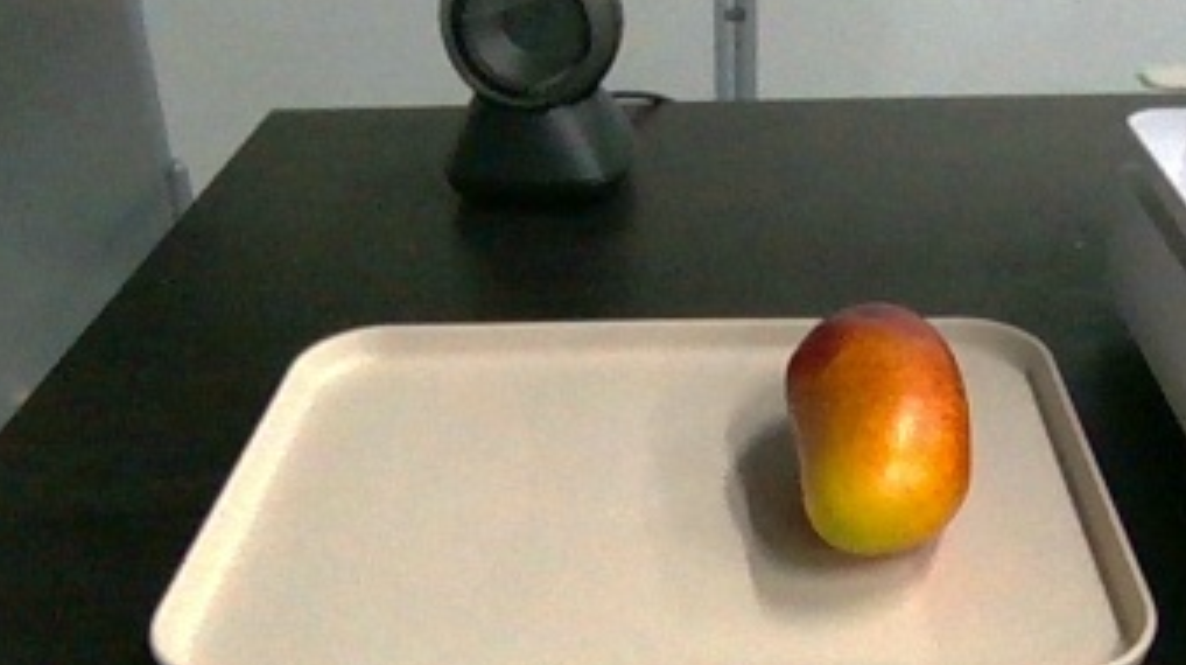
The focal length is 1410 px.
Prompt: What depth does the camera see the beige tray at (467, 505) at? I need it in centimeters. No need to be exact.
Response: ~49 centimeters.

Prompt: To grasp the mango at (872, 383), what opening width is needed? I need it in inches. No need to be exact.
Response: ~2 inches.

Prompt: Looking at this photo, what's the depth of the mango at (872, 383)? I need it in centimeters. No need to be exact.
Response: ~45 centimeters.

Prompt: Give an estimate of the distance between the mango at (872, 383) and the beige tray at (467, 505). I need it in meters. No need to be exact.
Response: ~0.15 meters.

